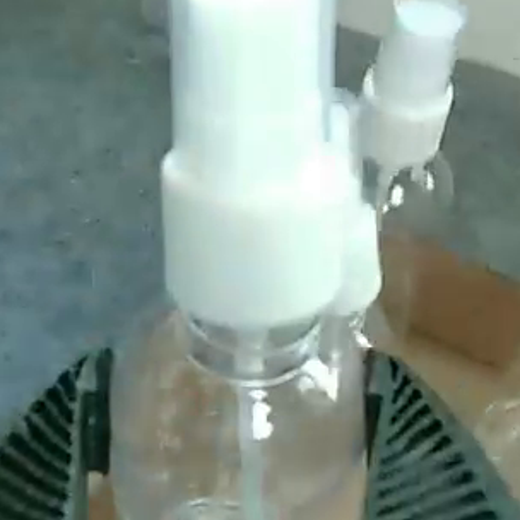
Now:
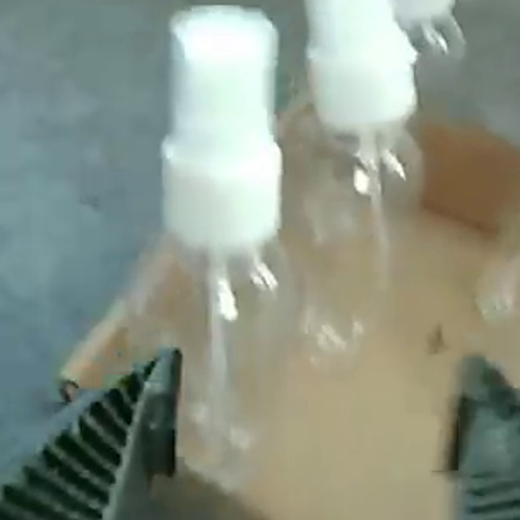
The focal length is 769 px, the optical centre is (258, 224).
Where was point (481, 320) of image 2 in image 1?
hidden
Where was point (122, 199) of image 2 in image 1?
[88, 328]
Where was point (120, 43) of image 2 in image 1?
[92, 148]
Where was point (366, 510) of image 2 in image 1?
out of view
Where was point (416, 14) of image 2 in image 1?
[402, 161]
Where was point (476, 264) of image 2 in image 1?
[472, 401]
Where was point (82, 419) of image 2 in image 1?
on the gripper
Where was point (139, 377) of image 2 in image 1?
on the gripper
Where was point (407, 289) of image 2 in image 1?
hidden
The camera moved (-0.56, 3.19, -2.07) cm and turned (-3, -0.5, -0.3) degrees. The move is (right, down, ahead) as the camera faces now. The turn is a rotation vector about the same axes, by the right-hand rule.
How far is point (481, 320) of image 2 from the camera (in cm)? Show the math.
Same point in image 1: hidden, so can't triangulate
Depth ≈ 26.9 cm
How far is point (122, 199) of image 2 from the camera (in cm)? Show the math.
Same point in image 1: (88, 328)
Lens distortion: small
With the camera's turn undone = (88, 328) rotated by (3, 0.5, 0.3) degrees = (96, 286)
Shift in y = 286 - 199 = 87 px
Pixels from centre = 286 - 224 = 62 px
Depth = (focal length * move down - pixels from centre * move ahead) / shift = (769 * 3.19 - 62 * (-2.07)) / 87 = (2453.11 - (-128.34)) / 87 = 2581.45 / 87 = 29.7 cm
